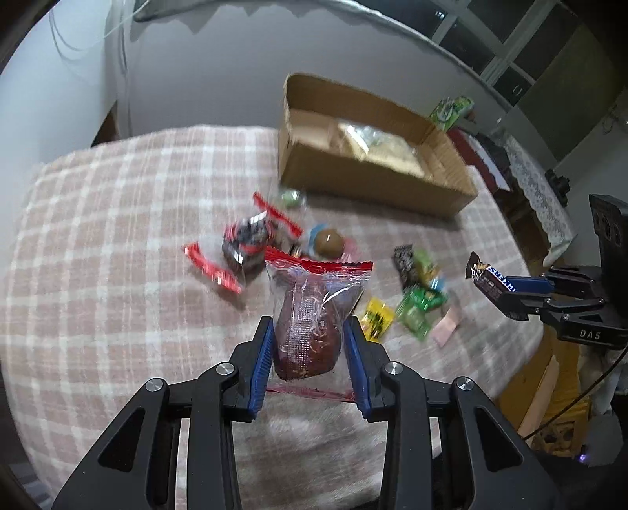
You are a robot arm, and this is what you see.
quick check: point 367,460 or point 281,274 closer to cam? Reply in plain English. Point 281,274 is closer.
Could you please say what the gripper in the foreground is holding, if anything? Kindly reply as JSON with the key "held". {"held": "clear plastic packet with red ends and a brown item inside"}
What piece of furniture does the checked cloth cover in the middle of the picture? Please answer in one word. Table
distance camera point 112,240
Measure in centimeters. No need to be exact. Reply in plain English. It's about 16 cm away.
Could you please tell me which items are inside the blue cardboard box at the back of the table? The box is brown, with a pale package inside.
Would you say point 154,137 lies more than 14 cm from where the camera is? Yes.
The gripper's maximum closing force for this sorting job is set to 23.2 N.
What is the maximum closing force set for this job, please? 23.2 N
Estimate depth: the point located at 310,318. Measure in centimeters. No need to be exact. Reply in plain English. Around 11 cm.
